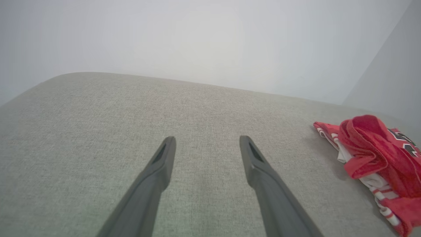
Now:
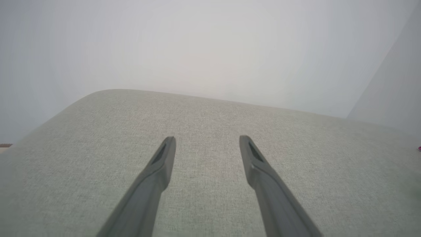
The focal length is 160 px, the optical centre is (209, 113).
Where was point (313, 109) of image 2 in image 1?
[308, 96]
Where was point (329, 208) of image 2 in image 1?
[336, 218]
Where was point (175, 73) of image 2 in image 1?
[156, 54]
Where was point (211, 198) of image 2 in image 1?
[186, 216]
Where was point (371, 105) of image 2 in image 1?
[366, 91]
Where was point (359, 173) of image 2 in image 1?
hidden
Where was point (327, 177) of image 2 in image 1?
[331, 177]
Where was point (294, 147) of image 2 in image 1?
[292, 140]
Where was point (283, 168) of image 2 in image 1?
[279, 167]
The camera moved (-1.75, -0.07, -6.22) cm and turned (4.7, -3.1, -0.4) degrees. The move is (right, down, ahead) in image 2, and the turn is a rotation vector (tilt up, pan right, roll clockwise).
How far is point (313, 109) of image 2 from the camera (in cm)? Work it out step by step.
Same point in image 1: (308, 96)
Lens distortion: small
Corrected for the turn = (308, 96) rotated by (-4.7, 3.1, 0.4) degrees = (320, 110)
Disparity in x = 320 − 313 = 7 px, too small to triangulate
Depth by eye ≈ 70.5 cm
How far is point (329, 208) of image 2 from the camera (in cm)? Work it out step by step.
Same point in image 1: (336, 218)
Lens distortion: too large to triangulate
Depth by eye ≈ 21.3 cm
